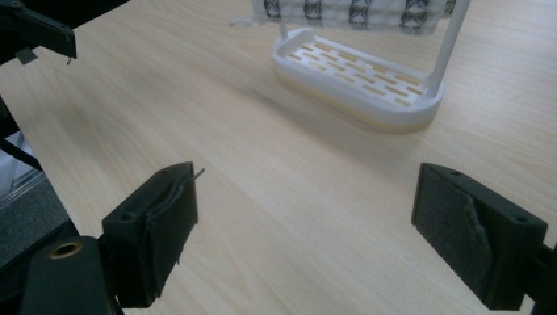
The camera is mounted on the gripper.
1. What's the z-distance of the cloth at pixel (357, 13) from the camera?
Approx. 190 millimeters
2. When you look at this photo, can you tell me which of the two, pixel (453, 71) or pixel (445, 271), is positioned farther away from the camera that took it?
Pixel (453, 71)
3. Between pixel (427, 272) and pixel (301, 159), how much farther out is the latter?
Approx. 62 millimeters
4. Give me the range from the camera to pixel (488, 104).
Approx. 235 millimeters
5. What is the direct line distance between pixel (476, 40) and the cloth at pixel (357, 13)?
Approx. 177 millimeters
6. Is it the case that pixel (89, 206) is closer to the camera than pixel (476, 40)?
Yes
